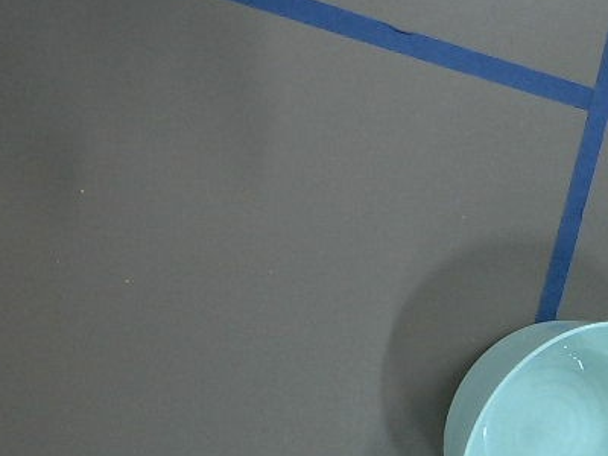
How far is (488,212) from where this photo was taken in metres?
0.29

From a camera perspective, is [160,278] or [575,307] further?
[575,307]

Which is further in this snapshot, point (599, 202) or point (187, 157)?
point (599, 202)

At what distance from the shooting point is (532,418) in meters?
0.30

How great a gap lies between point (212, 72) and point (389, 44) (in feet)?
0.23

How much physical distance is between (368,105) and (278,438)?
13.8 cm

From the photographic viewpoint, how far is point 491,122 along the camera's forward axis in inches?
11.28

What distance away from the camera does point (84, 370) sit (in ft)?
0.90

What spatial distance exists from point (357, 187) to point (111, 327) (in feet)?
0.35

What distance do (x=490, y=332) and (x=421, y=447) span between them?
5.6 centimetres

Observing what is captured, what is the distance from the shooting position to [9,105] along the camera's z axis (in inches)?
10.17

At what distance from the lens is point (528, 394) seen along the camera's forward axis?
0.989 feet

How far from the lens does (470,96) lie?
0.931ft

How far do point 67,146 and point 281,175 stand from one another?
0.258ft

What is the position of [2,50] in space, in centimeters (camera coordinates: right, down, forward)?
(-10.6, -6.3, 25.5)

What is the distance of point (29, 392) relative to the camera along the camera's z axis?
0.27m

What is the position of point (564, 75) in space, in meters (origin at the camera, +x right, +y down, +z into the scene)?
(0.111, -0.065, 0.289)

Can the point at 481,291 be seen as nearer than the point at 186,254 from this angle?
No

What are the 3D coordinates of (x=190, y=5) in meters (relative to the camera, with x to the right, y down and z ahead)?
(-0.042, -0.083, 0.263)

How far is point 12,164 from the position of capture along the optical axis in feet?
0.86

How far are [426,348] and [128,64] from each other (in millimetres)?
163
